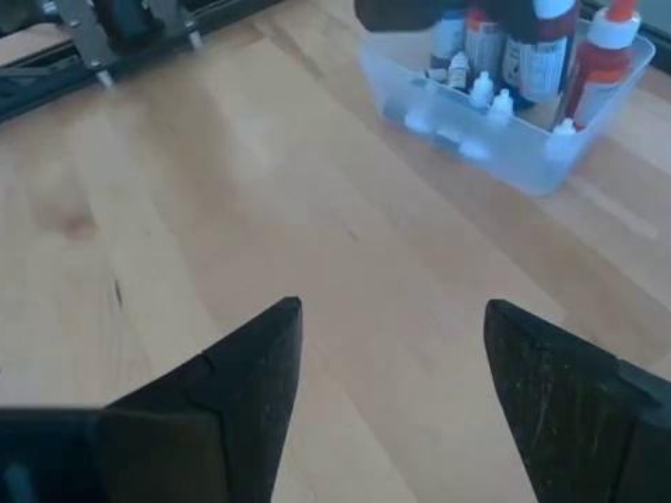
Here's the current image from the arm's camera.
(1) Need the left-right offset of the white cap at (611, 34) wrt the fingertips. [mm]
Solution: Roughly 154 mm right.
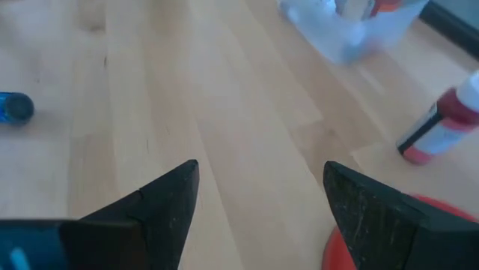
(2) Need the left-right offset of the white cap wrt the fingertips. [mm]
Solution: Roughly 160 mm right.
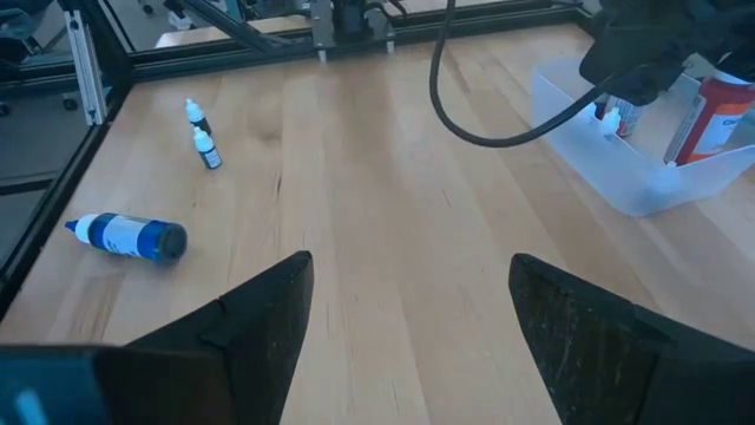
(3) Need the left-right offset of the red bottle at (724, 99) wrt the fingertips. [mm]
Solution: Roughly 238 mm right.
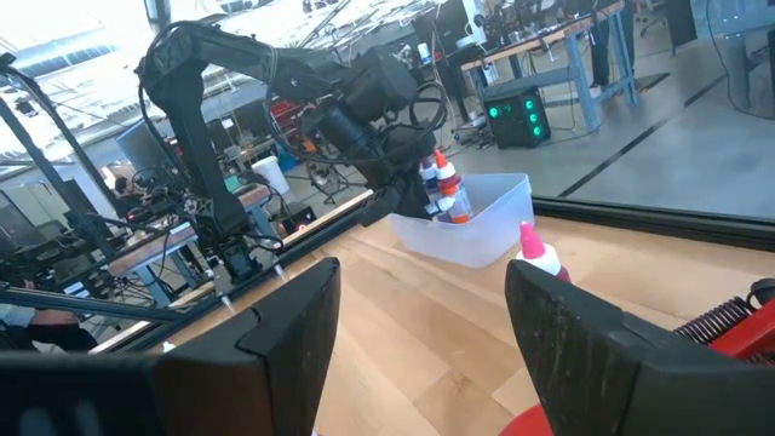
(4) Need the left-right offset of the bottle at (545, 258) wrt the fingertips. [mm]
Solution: Roughly 97 mm right.
